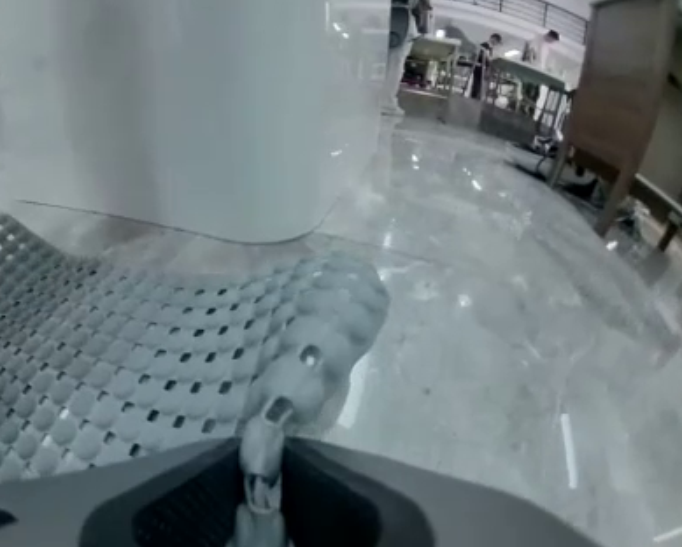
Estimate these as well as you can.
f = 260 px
**At which pixel can you see the mat, and how far away, in m? It may not be in the frame, in which case answer "missing".**
(109, 337), 0.127 m

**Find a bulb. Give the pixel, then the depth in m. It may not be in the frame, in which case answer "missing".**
missing

**How far does the camera sit from pixel (114, 162)? (Unit: m)**
approx. 0.295 m

